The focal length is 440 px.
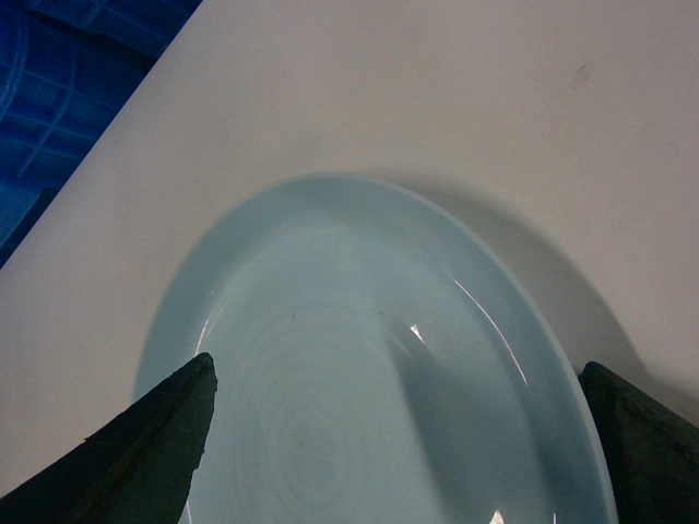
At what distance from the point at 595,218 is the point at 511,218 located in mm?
21

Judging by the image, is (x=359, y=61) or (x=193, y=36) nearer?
(x=359, y=61)

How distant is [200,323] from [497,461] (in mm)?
132

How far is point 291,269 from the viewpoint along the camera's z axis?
0.16 meters

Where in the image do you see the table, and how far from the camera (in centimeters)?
(328, 88), 17.9 centimeters

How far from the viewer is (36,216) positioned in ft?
1.23

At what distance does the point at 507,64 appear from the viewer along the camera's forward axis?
0.436ft

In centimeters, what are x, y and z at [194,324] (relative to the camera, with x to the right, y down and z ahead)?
(-7.0, 2.3, 18.8)

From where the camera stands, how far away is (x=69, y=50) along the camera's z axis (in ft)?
0.95

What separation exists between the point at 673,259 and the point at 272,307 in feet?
0.42

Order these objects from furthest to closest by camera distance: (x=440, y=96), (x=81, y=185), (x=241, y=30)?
(x=81, y=185), (x=241, y=30), (x=440, y=96)

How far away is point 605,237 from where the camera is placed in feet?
0.36

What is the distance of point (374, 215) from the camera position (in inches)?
5.48

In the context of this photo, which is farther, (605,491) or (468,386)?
(468,386)

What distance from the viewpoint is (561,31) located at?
4.88 inches

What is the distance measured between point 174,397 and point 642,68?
0.441 ft

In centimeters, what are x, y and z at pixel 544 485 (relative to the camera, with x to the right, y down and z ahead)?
(4.3, 5.0, 10.2)

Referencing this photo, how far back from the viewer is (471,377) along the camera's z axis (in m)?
0.12
